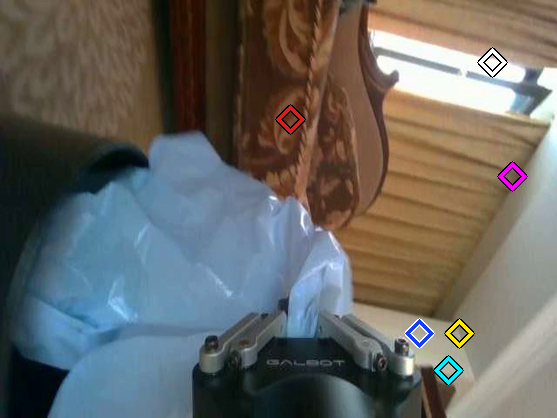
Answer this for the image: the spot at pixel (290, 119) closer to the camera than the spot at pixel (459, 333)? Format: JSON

{"value": true}

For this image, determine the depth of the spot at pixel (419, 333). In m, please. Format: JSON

{"value_m": 2.67}

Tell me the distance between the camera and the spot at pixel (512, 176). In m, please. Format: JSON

{"value_m": 2.38}

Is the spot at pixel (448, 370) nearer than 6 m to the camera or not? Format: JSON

{"value": true}

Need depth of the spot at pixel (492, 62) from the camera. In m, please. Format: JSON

{"value_m": 1.97}

